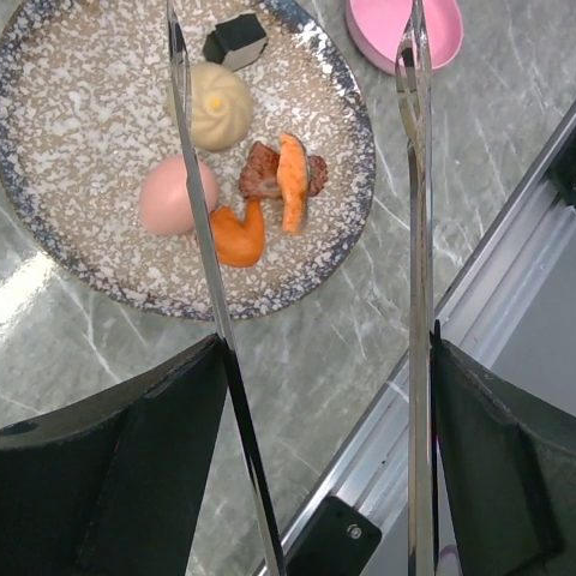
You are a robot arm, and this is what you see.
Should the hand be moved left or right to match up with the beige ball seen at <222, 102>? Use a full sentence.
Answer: Measured against the claw, the beige ball seen at <222, 102> lies left.
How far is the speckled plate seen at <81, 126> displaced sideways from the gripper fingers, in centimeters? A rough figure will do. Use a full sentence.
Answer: Relative to the jaws, the side-to-side position of the speckled plate seen at <81, 126> is 18 centimeters to the left.
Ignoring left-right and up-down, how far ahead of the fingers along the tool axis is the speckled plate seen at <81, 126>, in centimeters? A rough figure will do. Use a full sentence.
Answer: The gripper's remaining advance to be level with the speckled plate seen at <81, 126> is 21 centimeters.
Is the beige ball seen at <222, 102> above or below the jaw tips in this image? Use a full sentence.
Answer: The beige ball seen at <222, 102> appears above the jaw tips in the image.
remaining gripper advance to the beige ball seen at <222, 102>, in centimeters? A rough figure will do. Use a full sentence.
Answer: To be level with the beige ball seen at <222, 102>, the gripper must still advance 22 centimeters.
